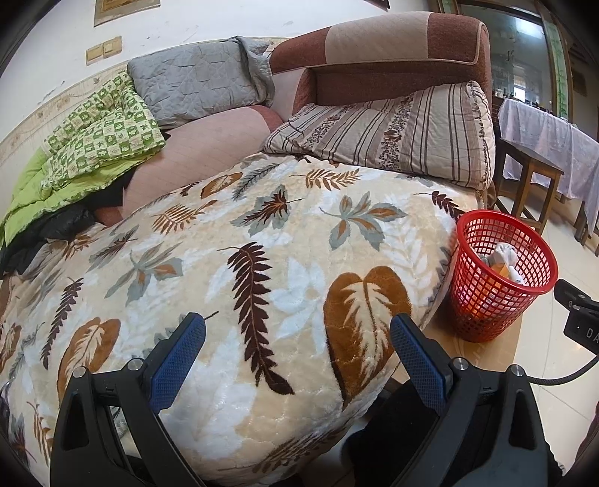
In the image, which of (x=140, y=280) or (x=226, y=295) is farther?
(x=140, y=280)

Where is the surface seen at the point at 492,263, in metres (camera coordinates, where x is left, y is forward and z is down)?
(-0.355, 0.311, 0.026)

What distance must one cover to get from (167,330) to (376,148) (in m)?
0.60

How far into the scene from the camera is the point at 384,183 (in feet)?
1.51

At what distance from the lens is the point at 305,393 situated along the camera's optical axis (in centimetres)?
18.1

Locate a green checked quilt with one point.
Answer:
(94, 139)

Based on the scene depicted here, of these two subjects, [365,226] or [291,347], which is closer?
[291,347]

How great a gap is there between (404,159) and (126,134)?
2.658 ft

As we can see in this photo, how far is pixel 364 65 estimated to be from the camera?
596 millimetres

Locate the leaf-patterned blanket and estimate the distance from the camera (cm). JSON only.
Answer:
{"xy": [262, 240], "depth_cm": 36.0}

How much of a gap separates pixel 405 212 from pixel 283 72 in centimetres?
95.2

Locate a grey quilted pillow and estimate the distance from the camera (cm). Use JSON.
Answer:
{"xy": [198, 86], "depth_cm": 67.1}

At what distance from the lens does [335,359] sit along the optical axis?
202mm

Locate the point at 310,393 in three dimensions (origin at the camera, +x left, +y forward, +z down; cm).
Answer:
(-1.1, 18.2, 13.2)

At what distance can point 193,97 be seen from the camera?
2.211 feet

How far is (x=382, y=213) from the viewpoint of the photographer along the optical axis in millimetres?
370

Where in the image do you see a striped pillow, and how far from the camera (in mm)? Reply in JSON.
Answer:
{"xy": [397, 127], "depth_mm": 531}

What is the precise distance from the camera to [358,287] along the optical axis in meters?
0.26

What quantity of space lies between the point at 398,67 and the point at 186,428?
3.101 feet

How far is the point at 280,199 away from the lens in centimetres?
46.9

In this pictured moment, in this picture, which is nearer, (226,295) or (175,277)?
(226,295)
